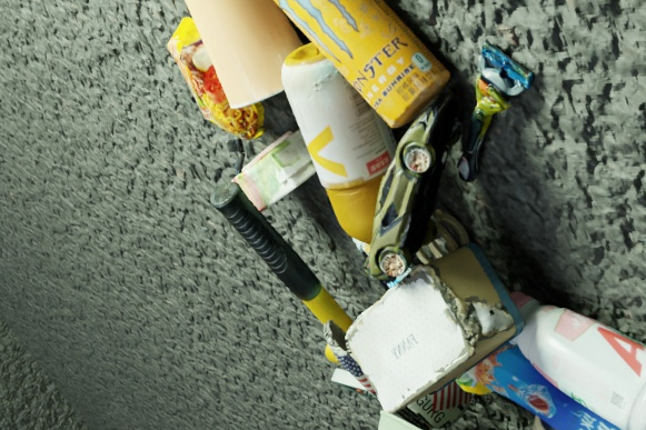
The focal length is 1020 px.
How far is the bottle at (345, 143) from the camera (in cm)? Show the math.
Endpoints: (286, 57), (370, 240)
Real size ≈ 16.1 cm
Apparent size = √((370 − 286)² + (240 − 57)²) = 201 px
Distance from the camera = focal length × real size ÷ apparent size = 1020 × 16.1 ÷ 201 = 81.7 cm
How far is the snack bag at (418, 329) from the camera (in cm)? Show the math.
Endpoints: (362, 369), (457, 311)
Real size ≈ 10.3 cm
Apparent size = √((457 − 362)² + (369 − 311)²) = 111 px
Distance from the camera = focal length × real size ÷ apparent size = 1020 × 10.3 ÷ 111 = 94.6 cm
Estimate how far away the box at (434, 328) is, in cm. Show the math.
Endpoints: (360, 366), (502, 284)
Real size ≈ 13.6 cm
Apparent size = √((502 − 360)² + (366 − 284)²) = 164 px
Distance from the camera = focal length × real size ÷ apparent size = 1020 × 13.6 ÷ 164 = 84.6 cm
